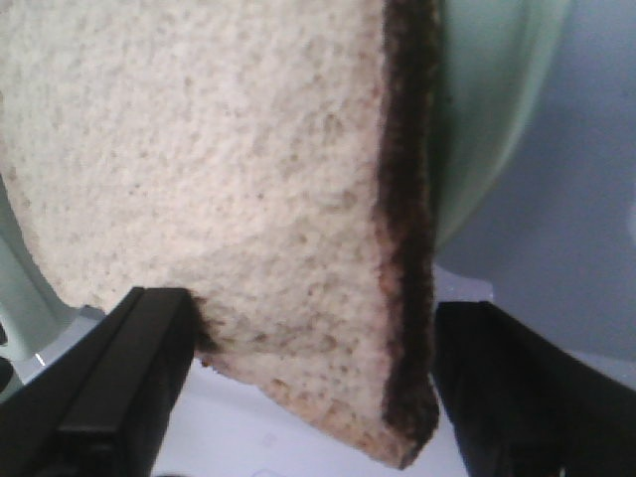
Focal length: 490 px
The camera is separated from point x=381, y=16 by 7.7 cm.
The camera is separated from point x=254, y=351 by 11.1 cm.
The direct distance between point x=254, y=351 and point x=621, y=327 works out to 8.1 cm.
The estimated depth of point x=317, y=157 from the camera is 8.9 cm.
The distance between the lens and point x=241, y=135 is 9.7 cm.
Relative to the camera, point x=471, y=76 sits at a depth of 8.9 cm.
